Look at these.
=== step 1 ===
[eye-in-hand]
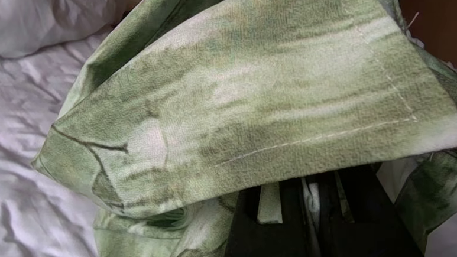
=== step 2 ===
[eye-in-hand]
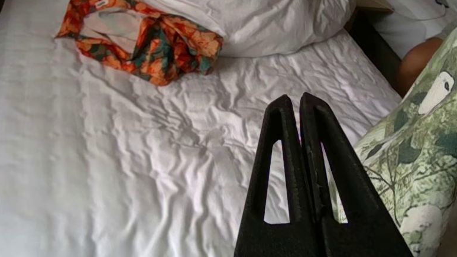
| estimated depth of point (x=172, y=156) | 0.871 metres |
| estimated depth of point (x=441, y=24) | 1.648 metres |
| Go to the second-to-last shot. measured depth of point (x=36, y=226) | 0.509 metres |
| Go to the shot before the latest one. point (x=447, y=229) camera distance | 0.983 metres |
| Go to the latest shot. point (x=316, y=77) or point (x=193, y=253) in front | point (x=193, y=253) |
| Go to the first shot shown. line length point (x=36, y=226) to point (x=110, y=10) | 0.754 metres |
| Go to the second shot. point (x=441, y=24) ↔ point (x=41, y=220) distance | 1.735 metres |
